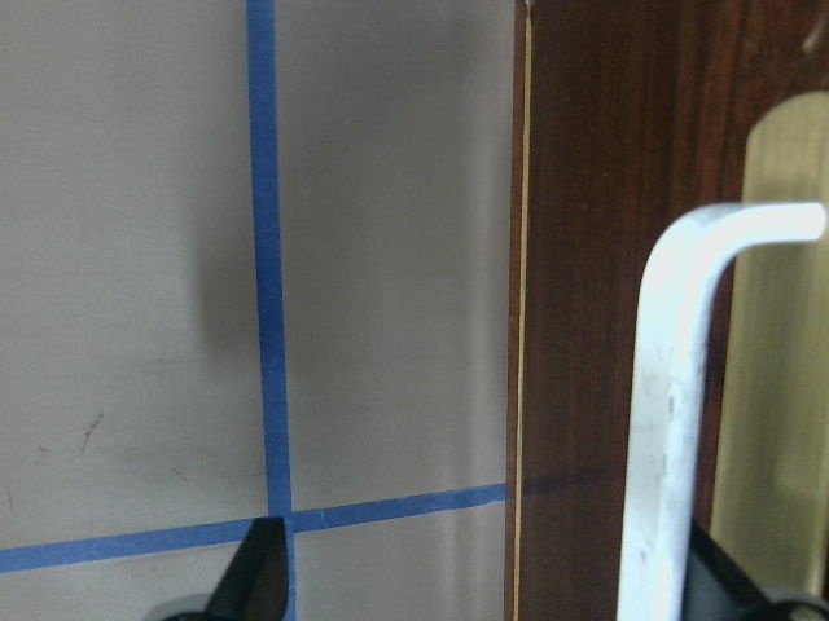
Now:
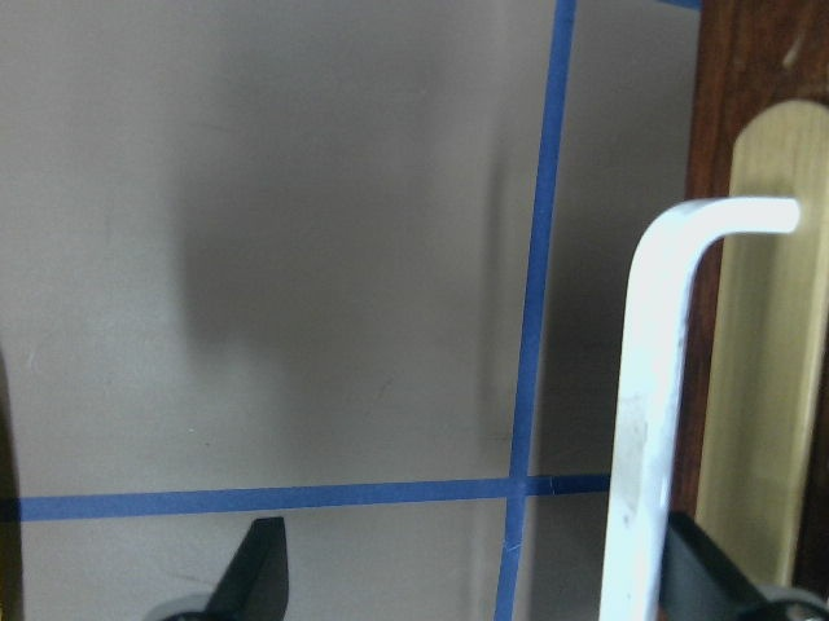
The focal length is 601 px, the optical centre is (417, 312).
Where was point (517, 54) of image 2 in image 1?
[204, 32]
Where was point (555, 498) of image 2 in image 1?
[330, 532]
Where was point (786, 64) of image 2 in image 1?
moved
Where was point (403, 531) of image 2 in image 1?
[144, 585]
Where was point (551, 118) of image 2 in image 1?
[261, 105]
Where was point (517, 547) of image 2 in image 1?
[291, 588]
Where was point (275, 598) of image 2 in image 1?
on the gripper
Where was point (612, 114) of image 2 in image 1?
[340, 94]
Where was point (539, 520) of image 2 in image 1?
[314, 557]
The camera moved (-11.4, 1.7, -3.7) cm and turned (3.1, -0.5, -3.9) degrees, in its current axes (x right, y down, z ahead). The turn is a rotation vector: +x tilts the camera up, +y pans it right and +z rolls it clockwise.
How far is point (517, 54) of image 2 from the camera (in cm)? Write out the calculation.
Match in image 1: (204, 32)
Lens distortion: small
With the camera's turn undone = (204, 32) rotated by (-3.1, 0.5, 3.9) degrees = (233, 58)
Parallax in x = 233 - 517 = -284 px
Pixels from centre = 233 - 417 = -184 px
Depth = (focal length * move right - pixels from centre * move ahead) / parallax = (601 * (-11.4) - (-184) * (-3.7)) / (-284) = (-6851.4 - 680.8) / (-284) = -7532.2 / (-284) = 26.5 cm
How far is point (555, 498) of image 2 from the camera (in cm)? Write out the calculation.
Match in image 1: (330, 532)
Lens distortion: small
With the camera's turn undone = (330, 532) rotated by (-3.1, 0.5, 3.9) degrees = (317, 563)
Parallax in x = 317 - 555 = -238 px
Pixels from centre = 317 - 417 = -100 px
Depth = (focal length * move right - pixels from centre * move ahead) / parallax = (601 * (-11.4) - (-100) * (-3.7)) / (-238) = (-6851.4 - 370) / (-238) = -7221.4 / (-238) = 30.3 cm
